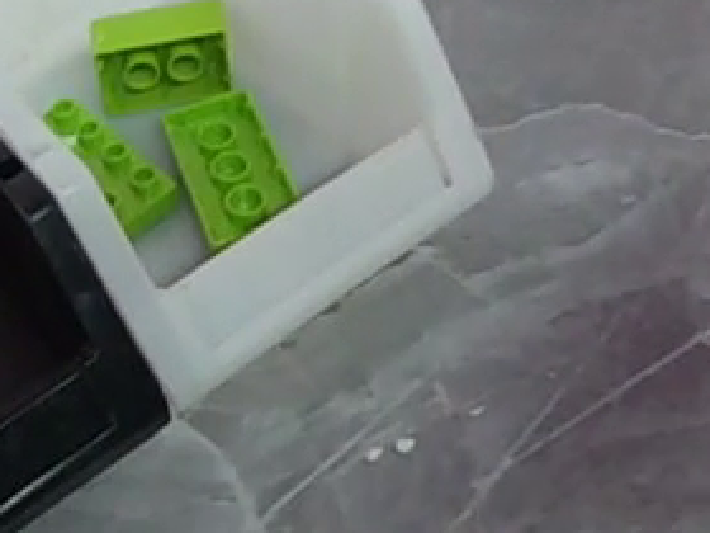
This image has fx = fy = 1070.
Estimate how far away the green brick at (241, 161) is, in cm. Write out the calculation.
Real size ≈ 3.1 cm
Edge pixels: (187, 184), (274, 149)
Size in the image = √((274 - 187)² + (184 - 149)²) = 94 px
Distance = focal length × real size / size in the image = 1070 × 3.1 / 94 = 35.3 cm
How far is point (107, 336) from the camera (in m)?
0.260
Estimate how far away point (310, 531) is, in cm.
28.8
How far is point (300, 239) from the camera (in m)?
0.290
